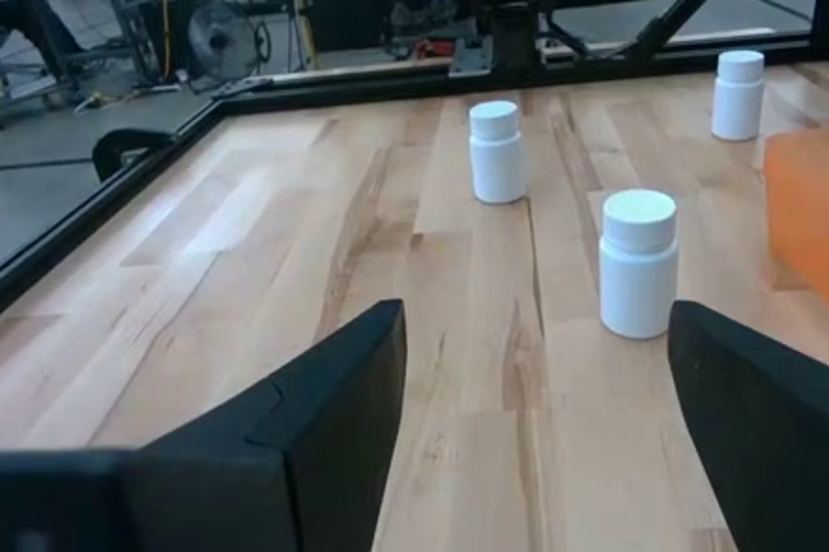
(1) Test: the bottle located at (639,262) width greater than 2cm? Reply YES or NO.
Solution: YES.
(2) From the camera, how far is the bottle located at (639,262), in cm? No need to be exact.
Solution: 30
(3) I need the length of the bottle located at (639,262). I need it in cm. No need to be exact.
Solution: 8
